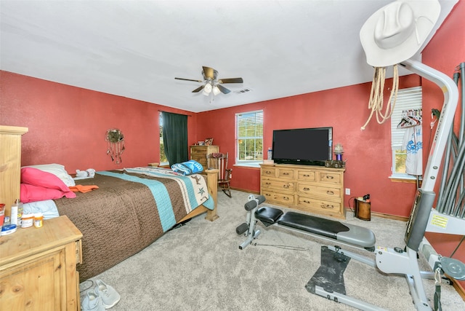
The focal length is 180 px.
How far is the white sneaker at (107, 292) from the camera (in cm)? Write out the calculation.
Edge pixels: (96, 279), (113, 306)
Real span across the view: about 25.5 cm
Span in pixels = sqrt((113 - 96)^2 + (306 - 279)^2) = 32 px
Distance from the camera = focal length * real span / span in pixels = 180 * 25.5 / 32 = 143.4 cm
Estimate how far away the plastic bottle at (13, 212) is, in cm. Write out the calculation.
Edge pixels: (17, 199), (17, 226)
Real span across the view: about 17.3 cm
Span in pixels = 226 - 199 = 27 px
Distance from the camera = focal length * real span / span in pixels = 180 * 17.3 / 27 = 115.3 cm
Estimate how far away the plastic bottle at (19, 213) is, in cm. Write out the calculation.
Edge pixels: (18, 199), (20, 226)
Real span across the view: about 17.8 cm
Span in pixels = sqrt((20 - 18)^2 + (226 - 199)^2) = 27 px
Distance from the camera = focal length * real span / span in pixels = 180 * 17.8 / 27 = 118.7 cm
